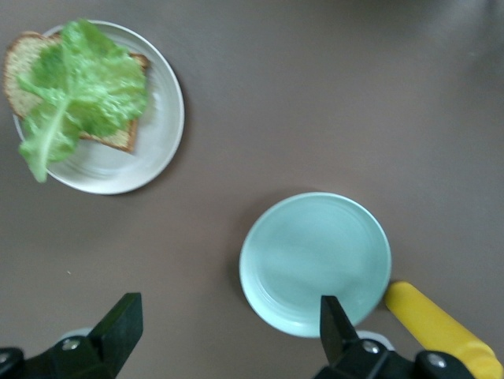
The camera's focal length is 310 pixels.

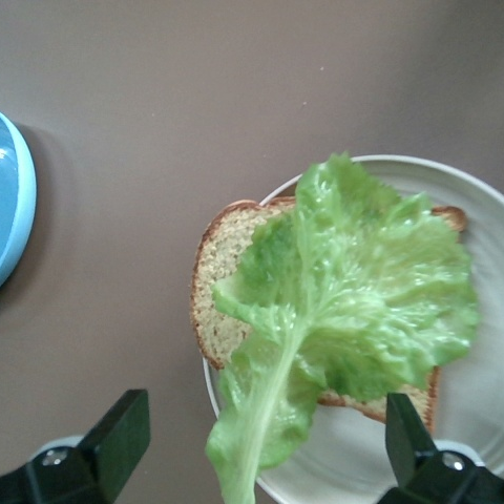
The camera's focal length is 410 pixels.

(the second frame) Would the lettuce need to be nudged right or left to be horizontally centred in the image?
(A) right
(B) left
(B) left
